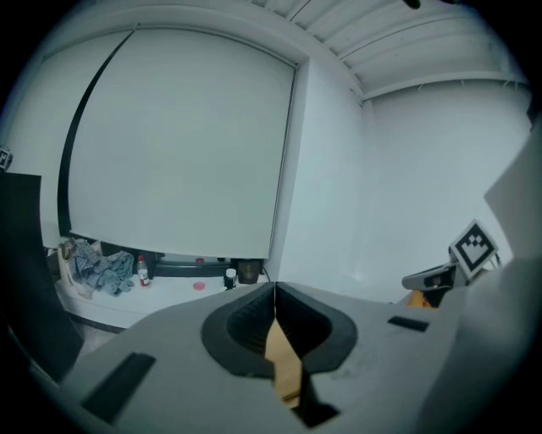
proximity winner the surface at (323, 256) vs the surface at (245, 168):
The surface at (245, 168)
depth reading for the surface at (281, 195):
949 millimetres
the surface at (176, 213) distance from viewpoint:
695 millimetres
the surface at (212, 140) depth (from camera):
718 millimetres
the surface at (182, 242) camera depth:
728 millimetres
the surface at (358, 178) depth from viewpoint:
1197 millimetres
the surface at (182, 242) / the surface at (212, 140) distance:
698 millimetres
